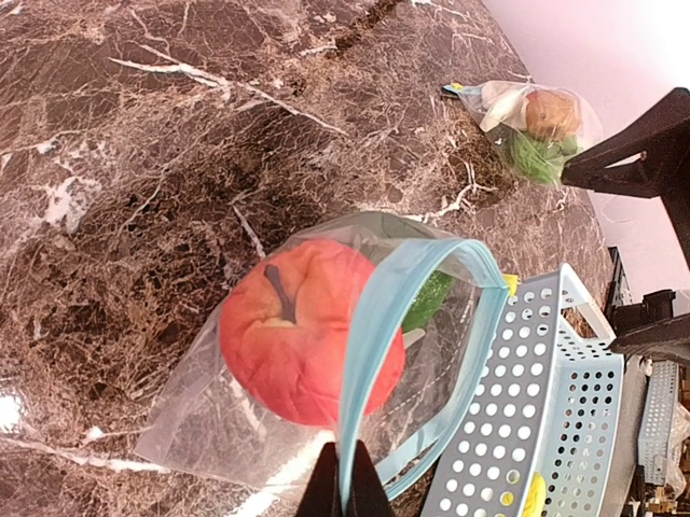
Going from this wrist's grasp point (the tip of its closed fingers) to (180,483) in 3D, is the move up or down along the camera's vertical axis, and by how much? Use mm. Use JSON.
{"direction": "down", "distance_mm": 58}

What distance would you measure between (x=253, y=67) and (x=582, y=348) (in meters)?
0.39

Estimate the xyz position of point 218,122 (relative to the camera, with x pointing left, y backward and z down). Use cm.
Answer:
(7.0, -20.4, -8.2)

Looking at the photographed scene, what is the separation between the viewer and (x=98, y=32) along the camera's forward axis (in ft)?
0.55

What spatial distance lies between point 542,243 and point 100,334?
1.484ft

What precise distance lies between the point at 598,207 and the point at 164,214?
0.81m

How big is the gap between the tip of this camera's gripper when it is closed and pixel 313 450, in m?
0.11

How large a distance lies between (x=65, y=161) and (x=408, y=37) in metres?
0.34

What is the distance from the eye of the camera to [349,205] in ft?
0.81

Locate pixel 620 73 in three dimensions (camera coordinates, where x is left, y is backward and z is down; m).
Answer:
(-0.521, -0.476, -0.341)

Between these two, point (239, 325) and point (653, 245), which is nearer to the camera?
point (239, 325)

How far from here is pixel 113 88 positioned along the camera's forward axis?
17.0 centimetres

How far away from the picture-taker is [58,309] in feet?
0.46

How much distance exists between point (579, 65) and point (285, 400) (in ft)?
2.46

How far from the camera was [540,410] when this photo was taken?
7.67 inches

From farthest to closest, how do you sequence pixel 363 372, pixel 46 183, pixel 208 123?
pixel 208 123 > pixel 46 183 > pixel 363 372

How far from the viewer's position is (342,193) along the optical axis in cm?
24.5

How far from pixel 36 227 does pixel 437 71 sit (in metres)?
0.38

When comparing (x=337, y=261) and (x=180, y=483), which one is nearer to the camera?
(x=337, y=261)

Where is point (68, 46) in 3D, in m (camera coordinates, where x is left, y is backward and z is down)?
(0.160, -0.155, -0.127)

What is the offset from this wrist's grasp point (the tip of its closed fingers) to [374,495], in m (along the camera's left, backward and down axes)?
(-0.005, 0.028, -0.006)

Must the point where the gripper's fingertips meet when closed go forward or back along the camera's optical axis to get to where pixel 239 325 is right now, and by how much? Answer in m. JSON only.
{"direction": "forward", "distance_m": 0.019}

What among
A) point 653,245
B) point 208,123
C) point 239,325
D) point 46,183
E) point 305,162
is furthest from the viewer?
point 653,245

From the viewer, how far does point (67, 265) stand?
14.5cm

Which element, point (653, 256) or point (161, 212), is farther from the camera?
point (653, 256)

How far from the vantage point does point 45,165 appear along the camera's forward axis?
0.14 meters

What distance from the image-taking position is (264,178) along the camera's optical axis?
8.45 inches
